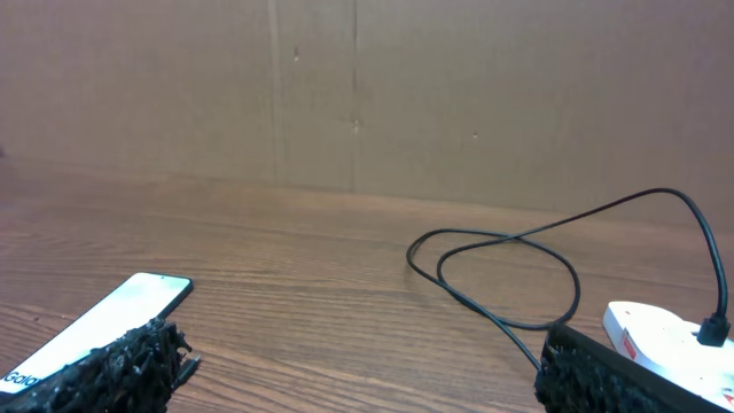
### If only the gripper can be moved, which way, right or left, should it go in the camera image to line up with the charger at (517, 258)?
Right

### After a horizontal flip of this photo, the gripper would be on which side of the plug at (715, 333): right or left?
Right

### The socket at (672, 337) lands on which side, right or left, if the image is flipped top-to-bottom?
Right

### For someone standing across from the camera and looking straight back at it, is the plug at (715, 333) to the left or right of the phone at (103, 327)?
Left

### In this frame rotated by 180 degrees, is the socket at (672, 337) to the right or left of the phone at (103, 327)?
Left

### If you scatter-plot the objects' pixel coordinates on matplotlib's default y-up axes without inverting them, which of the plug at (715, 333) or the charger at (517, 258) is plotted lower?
The charger

